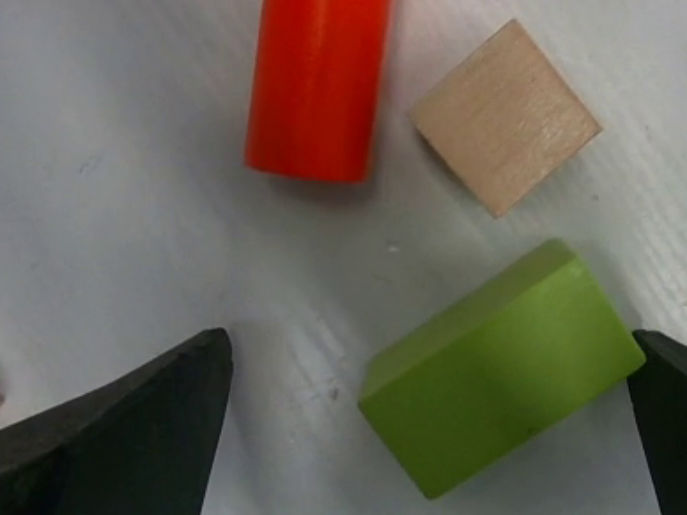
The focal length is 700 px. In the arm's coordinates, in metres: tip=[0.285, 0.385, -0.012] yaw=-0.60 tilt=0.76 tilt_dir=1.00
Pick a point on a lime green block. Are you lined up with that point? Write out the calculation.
Lime green block: pixel (500, 367)
Spot straight below the gripper: (436, 331)
Gap right in the picture ≈ 0.012 m
Gap up in the picture ≈ -0.002 m
Picture right, in the arm's axes = (cos(yaw), sin(yaw)) = (cos(-0.60), sin(-0.60)) = (0.825, -0.565)
Picture up, in the arm's axes = (-sin(yaw), cos(yaw)) = (0.565, 0.825)
Move = gap right * picture right + gap up * picture up = 0.012 * (0.825, -0.565) + (-0.002) * (0.565, 0.825) = (0.009, -0.008) m
Target = tip + move = (0.285, 0.385) + (0.009, -0.008) = (0.294, 0.377) m
Length of the move = sqrt(0.009^2 + (-0.008)^2) = 0.012 m
Lined up (within 0.02 m)? 0.012 < 0.02, so yes
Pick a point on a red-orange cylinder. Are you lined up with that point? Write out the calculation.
Red-orange cylinder: pixel (324, 32)
Spot straight below the gripper: (436, 331)
Gap right in the picture ≈ -0.020 m
Gap up in the picture ≈ 0.059 m
Picture right, in the arm's axes = (cos(yaw), sin(yaw)) = (cos(-0.60), sin(-0.60)) = (0.825, -0.565)
Picture up, in the arm's axes = (-sin(yaw), cos(yaw)) = (0.565, 0.825)
Move = gap right * picture right + gap up * picture up = -0.020 * (0.825, -0.565) + 0.059 * (0.565, 0.825) = (0.017, 0.060) m
Target = tip + move = (0.285, 0.385) + (0.017, 0.060) = (0.302, 0.445) m
Length of the move = sqrt(0.017^2 + 0.060^2) = 0.062 m
Lined up (within 0.02 m)? 0.062 >= 0.02, so no
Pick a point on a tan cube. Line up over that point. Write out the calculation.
Tan cube: pixel (503, 119)
Spot straight below the gripper: (436, 331)
Gap right in the picture ≈ 0.013 m
Gap up in the picture ≈ 0.044 m
Picture right, in the arm's axes = (cos(yaw), sin(yaw)) = (cos(-0.60), sin(-0.60)) = (0.825, -0.565)
Picture up, in the arm's axes = (-sin(yaw), cos(yaw)) = (0.565, 0.825)
Move = gap right * picture right + gap up * picture up = 0.013 * (0.825, -0.565) + 0.044 * (0.565, 0.825) = (0.036, 0.029) m
Target = tip + move = (0.285, 0.385) + (0.036, 0.029) = (0.321, 0.414) m
Length of the move = sqrt(0.036^2 + 0.029^2) = 0.046 m
Lined up to begin with (within 0.02 m)? 0.046 >= 0.02, so no
